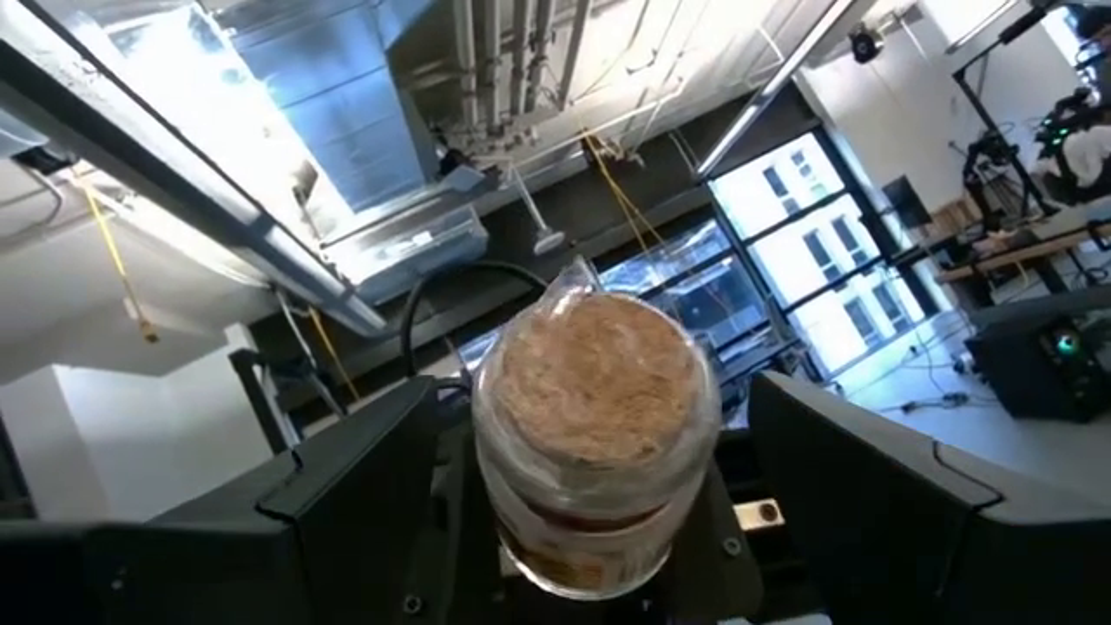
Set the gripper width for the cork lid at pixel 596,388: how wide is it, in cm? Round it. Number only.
3
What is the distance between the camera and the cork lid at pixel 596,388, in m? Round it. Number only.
0.09
